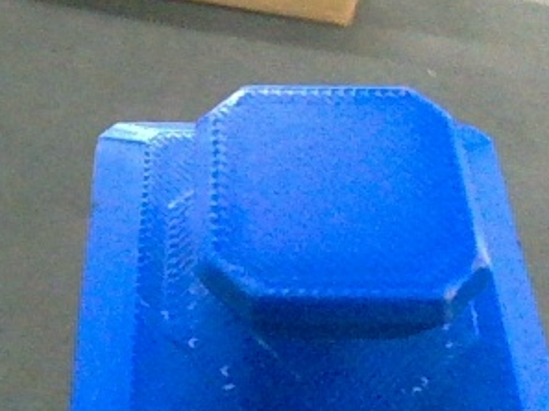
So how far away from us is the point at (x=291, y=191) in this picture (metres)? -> Approx. 0.067 metres
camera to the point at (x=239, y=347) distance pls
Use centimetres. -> Approx. 6.6 centimetres
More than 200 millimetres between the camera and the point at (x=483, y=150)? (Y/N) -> N
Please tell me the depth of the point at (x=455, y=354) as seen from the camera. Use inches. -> Approx. 2.7 inches
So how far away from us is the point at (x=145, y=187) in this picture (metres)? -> Approx. 0.076 metres
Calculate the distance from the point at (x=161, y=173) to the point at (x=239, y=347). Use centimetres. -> Approx. 2.1 centimetres
